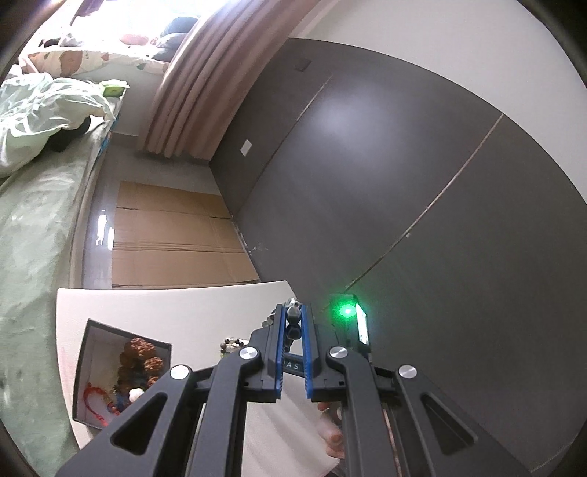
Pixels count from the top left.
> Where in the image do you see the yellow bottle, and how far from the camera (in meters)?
Not found.
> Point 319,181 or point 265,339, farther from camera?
Point 319,181.
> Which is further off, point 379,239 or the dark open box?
Point 379,239.
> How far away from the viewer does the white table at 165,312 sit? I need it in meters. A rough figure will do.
0.29 m.
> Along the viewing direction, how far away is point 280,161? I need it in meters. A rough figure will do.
1.06 m.
